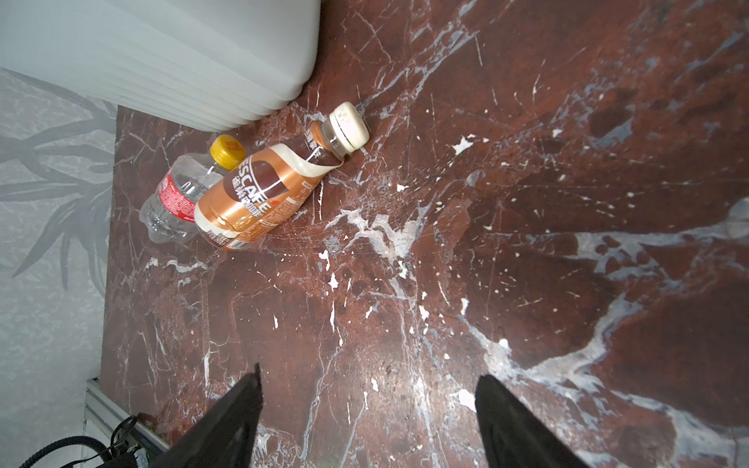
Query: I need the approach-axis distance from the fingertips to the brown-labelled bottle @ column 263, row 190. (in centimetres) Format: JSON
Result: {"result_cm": 14.0}
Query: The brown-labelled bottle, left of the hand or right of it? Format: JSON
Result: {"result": "left"}
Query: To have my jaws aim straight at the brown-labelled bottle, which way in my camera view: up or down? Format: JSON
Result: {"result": "up"}
